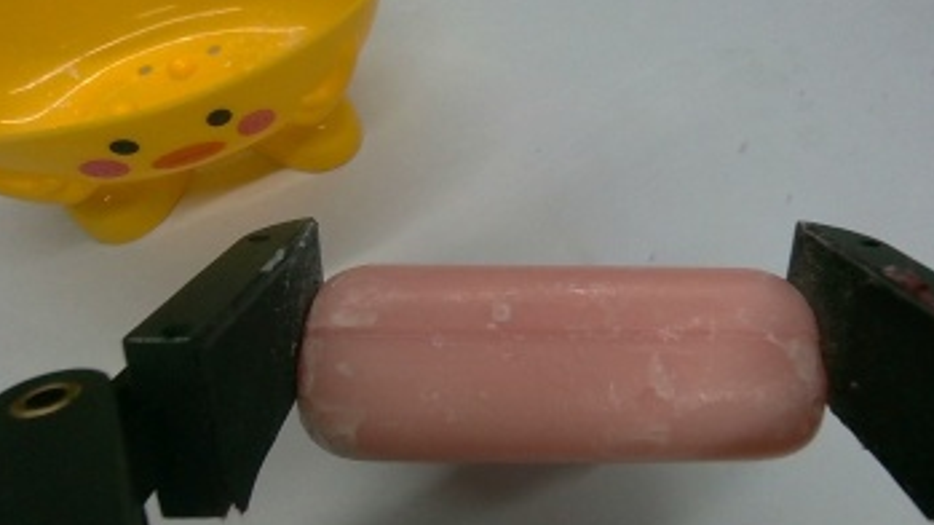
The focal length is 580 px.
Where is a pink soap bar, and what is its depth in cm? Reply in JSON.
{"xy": [536, 362], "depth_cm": 7.6}
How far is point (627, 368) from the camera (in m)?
0.076
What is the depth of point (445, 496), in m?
0.140
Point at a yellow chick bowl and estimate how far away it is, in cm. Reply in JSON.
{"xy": [145, 36], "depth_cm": 17.2}
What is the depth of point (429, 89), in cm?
20.2
